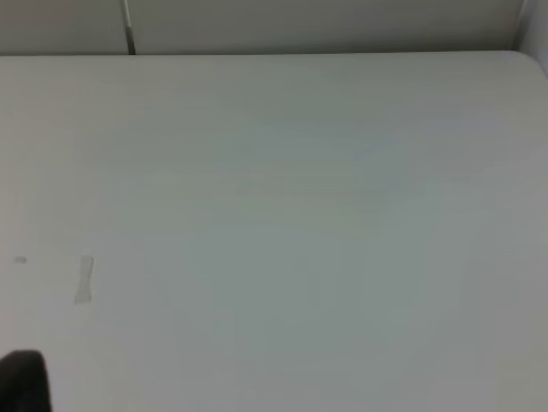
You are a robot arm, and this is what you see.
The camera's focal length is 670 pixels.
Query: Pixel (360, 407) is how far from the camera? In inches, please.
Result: It's about 16.1 in away.
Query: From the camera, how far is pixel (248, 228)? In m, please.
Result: Approximately 0.512 m.
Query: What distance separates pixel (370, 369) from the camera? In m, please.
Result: 0.428 m, roughly.
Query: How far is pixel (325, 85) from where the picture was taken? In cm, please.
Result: It's about 65.4 cm away.
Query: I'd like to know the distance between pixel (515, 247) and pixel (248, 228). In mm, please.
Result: I'd say 204 mm.
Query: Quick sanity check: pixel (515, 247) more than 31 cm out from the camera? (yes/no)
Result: yes
